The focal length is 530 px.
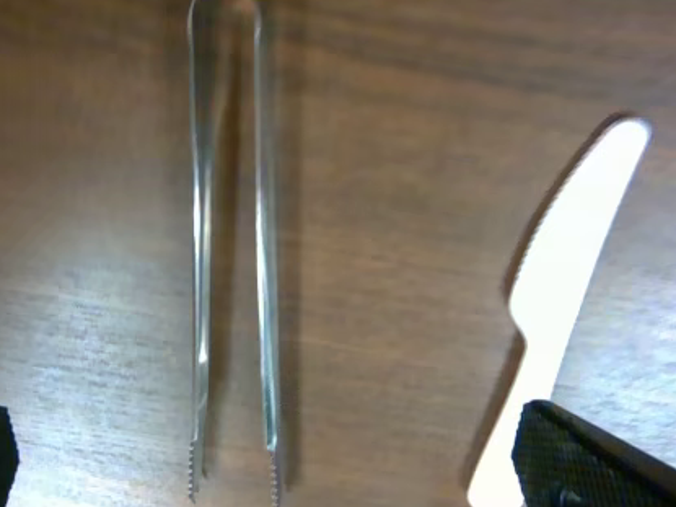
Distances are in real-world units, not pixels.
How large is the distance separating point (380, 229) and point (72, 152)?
0.114 metres

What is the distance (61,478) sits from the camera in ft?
0.858

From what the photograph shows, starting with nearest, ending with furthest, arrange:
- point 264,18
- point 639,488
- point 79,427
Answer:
point 639,488
point 264,18
point 79,427

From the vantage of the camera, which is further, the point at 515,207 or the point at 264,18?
the point at 515,207

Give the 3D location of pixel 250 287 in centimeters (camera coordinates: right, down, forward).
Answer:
(-3.4, 1.3, 20.2)

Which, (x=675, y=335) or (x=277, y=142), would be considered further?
(x=675, y=335)

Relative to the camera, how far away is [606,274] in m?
0.194

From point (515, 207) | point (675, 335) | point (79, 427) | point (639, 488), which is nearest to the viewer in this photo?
point (639, 488)

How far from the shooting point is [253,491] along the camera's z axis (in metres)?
0.256

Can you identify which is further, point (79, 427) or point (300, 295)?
point (79, 427)

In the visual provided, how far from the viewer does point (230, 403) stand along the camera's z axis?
0.230 m

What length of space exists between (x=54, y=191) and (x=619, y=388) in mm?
227

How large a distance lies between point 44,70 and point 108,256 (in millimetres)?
72

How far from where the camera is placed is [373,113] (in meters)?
0.171

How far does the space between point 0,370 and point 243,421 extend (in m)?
0.117

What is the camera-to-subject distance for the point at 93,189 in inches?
7.32

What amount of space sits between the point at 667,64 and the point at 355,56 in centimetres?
8.8

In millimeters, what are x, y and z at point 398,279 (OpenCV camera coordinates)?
(21, 9, 198)

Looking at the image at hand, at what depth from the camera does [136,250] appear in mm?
197

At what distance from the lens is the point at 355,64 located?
0.538ft

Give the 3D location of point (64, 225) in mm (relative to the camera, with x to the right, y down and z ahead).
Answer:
(-106, -11, 193)

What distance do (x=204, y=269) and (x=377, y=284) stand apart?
0.066m

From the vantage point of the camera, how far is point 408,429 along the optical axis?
23.2 centimetres
